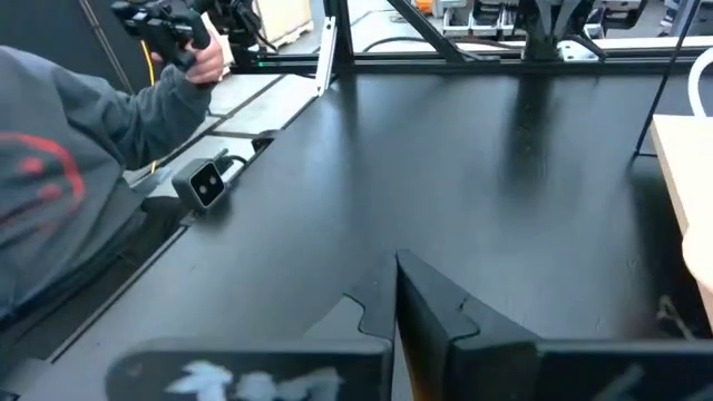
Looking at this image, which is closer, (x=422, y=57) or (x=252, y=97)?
(x=422, y=57)

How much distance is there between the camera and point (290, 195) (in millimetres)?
392

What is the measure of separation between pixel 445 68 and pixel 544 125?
20.7 cm

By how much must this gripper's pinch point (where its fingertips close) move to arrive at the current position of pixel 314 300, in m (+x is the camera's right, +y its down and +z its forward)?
(-0.046, 0.057, 0.177)

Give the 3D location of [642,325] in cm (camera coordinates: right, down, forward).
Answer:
(18.7, 8.1, 24.0)

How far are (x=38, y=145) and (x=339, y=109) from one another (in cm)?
38.1

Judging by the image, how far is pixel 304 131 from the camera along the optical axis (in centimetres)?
49.5

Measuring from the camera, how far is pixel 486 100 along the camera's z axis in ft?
1.64

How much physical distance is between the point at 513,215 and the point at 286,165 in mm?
256

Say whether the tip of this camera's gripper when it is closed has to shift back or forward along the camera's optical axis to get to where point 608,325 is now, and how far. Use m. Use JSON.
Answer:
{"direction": "forward", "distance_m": 0.134}

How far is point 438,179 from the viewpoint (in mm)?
382

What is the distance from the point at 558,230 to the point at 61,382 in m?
0.40

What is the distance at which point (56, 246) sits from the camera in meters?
0.45

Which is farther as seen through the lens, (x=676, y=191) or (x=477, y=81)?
(x=477, y=81)

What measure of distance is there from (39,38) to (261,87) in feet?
3.53

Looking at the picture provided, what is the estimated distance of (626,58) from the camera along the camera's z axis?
0.51 m

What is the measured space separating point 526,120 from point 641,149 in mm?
123

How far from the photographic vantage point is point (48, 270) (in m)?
0.44

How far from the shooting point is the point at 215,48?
1.955 feet

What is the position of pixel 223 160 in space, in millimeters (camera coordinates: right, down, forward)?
(-154, -49, 412)

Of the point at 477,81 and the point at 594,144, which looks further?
the point at 477,81

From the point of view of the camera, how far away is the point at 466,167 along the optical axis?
0.39 metres

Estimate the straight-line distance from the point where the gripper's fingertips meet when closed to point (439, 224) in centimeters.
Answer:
23.3

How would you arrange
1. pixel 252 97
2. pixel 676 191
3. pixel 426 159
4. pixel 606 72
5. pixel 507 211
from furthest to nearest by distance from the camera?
pixel 252 97 → pixel 606 72 → pixel 426 159 → pixel 507 211 → pixel 676 191

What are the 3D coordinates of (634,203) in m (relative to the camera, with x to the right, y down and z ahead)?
(0.245, -0.001, 0.324)

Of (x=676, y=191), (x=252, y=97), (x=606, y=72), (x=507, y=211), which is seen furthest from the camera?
(x=252, y=97)

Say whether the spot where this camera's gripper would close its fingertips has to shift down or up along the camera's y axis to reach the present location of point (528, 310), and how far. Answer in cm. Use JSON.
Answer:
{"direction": "down", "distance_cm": 5.7}
